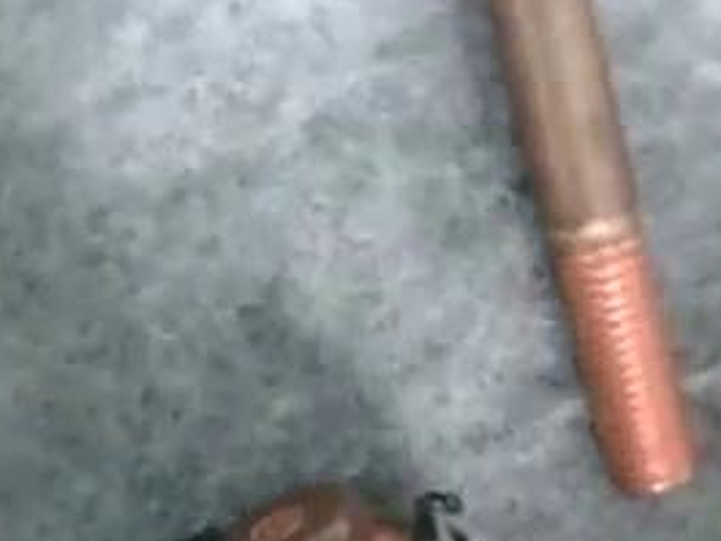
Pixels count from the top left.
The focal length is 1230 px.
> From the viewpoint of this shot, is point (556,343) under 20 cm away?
Yes.
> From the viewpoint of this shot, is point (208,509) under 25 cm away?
Yes.
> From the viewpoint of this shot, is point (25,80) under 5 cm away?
No.
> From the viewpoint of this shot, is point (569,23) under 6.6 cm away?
No.
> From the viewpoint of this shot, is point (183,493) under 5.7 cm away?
No.
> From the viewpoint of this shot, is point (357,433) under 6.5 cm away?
No.
